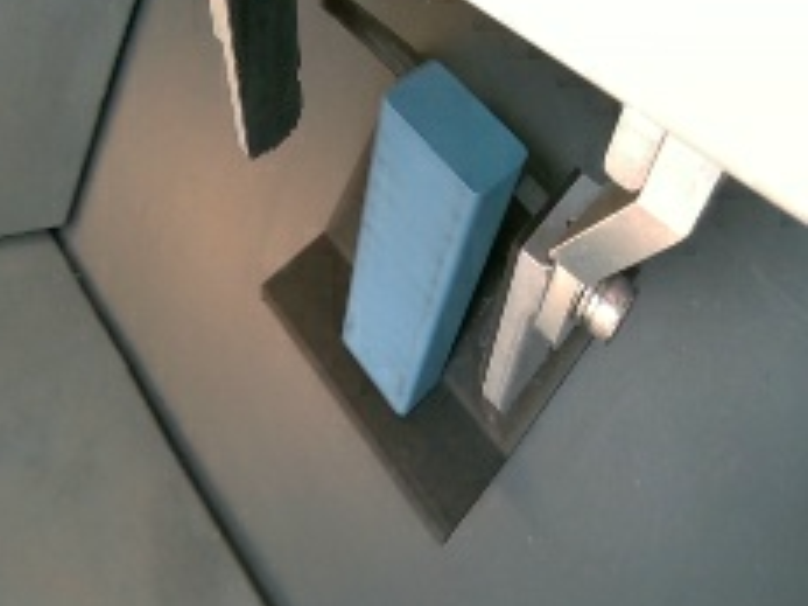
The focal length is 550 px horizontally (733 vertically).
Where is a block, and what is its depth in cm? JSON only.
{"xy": [445, 169], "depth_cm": 15.6}
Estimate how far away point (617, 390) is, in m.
0.215
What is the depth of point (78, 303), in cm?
37.7
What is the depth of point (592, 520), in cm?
22.3
